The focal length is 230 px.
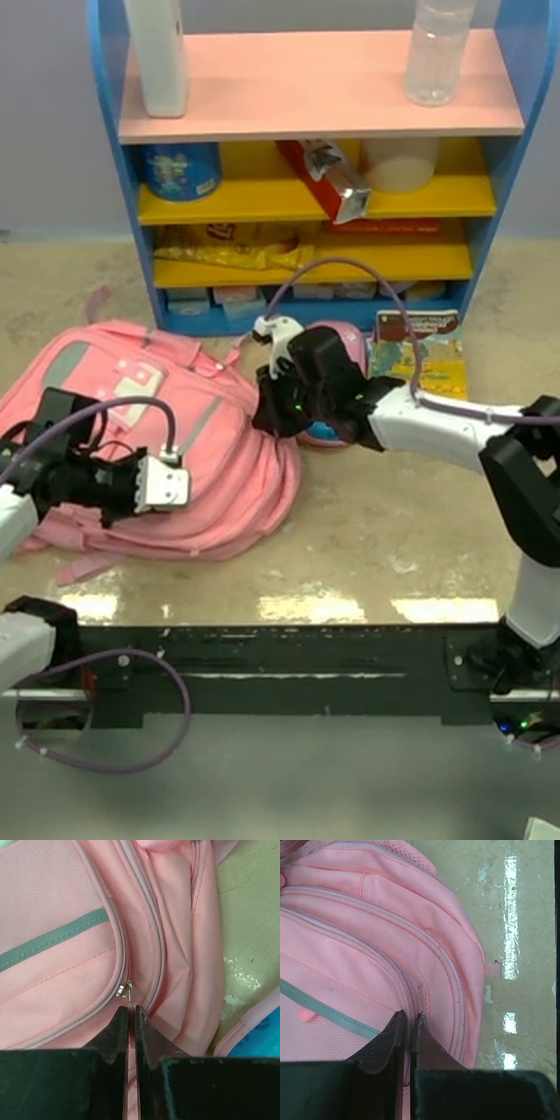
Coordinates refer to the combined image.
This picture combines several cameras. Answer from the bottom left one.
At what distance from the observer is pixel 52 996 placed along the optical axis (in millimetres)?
142

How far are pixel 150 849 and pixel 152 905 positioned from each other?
0.04 meters

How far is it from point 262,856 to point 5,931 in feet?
0.65

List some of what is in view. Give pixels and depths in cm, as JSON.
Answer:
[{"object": "silver zip slider", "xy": [125, 989], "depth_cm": 14.6}]

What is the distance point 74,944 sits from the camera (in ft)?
0.46

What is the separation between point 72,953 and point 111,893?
0.163 feet

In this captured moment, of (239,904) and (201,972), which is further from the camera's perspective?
(239,904)

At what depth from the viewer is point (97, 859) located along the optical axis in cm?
15.7

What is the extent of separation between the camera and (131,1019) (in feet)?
0.45

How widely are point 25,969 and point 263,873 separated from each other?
189 mm

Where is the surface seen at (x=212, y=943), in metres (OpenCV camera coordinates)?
(0.049, -0.025, 0.158)

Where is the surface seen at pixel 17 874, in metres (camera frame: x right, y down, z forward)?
(-0.082, -0.071, 0.151)

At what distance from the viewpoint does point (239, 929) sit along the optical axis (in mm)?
186

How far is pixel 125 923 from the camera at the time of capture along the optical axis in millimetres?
153

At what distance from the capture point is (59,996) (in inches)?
5.56

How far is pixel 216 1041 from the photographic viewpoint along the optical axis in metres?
0.19

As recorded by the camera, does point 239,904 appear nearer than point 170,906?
No
